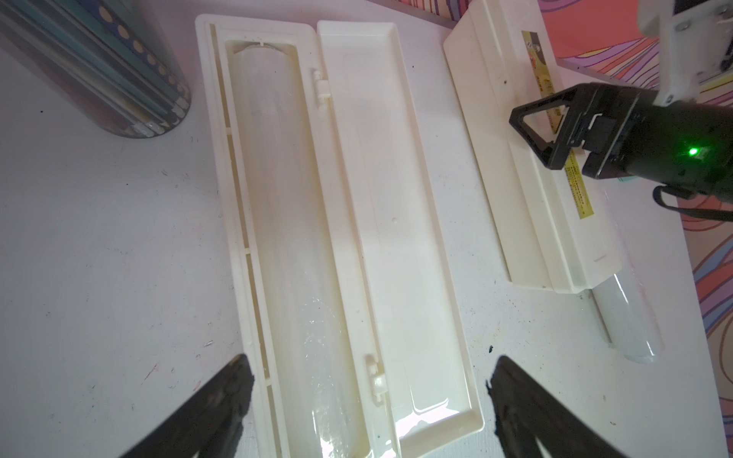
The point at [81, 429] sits 0.19 m from the camera.
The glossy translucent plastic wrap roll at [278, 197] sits 0.19 m from the camera.
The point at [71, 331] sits 0.20 m from the camera.
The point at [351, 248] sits 0.20 m from the camera.
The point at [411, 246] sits 0.22 m from the camera.
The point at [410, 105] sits 0.23 m from the camera.
